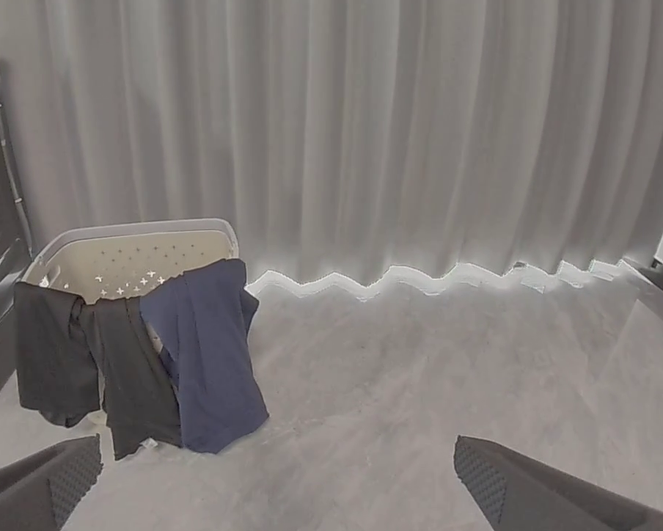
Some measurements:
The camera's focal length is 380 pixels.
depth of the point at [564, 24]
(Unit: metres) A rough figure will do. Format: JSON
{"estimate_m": 0.91}
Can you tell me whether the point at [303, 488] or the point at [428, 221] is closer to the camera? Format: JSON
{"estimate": "point at [303, 488]"}
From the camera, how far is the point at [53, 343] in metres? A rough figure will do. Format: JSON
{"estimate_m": 0.51}
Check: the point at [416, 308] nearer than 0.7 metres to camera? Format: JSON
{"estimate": false}
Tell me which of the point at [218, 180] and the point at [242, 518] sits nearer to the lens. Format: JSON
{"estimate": "point at [242, 518]"}
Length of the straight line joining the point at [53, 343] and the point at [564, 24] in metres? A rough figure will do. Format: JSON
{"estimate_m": 1.45}
